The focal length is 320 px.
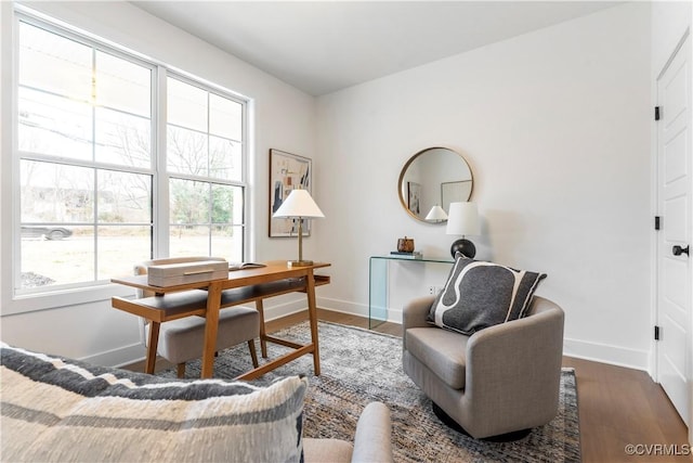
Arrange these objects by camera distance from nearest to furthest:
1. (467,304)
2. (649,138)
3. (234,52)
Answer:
(467,304)
(649,138)
(234,52)

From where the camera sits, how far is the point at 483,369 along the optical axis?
55.2 inches

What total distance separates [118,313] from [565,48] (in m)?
4.18

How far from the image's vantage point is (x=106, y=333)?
237 cm

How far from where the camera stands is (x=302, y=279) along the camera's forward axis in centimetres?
232

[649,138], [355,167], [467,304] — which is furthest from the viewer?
[355,167]

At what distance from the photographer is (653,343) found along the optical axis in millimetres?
2283

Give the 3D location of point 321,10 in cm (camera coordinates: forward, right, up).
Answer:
(251, -20, 174)

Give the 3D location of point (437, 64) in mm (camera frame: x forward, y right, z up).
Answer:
(3303, 948, 1728)

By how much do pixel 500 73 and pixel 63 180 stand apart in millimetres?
3651

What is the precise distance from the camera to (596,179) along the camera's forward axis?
255cm

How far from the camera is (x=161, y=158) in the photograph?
2703 mm

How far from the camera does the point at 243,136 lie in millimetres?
3457

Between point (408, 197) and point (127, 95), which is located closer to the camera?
point (127, 95)

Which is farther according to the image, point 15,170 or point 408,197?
point 408,197

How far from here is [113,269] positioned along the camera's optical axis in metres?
2.46

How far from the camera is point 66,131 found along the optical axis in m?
2.22

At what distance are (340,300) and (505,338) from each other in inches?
107

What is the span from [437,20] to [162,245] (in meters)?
2.97

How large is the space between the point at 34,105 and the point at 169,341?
5.92ft

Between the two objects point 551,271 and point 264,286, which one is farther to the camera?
point 551,271

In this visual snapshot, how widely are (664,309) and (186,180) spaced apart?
3.81 meters

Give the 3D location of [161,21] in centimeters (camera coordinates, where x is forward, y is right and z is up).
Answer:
(264, -153, 174)
